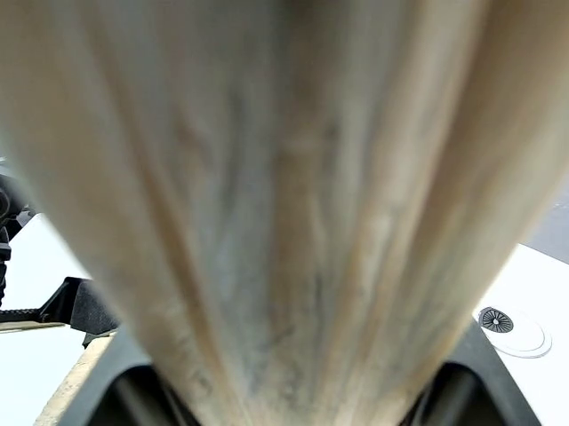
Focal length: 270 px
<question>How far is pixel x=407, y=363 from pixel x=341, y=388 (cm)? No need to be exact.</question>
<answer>2</answer>
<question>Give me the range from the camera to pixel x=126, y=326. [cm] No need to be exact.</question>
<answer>7</answer>
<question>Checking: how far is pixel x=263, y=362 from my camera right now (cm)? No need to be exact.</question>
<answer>7</answer>
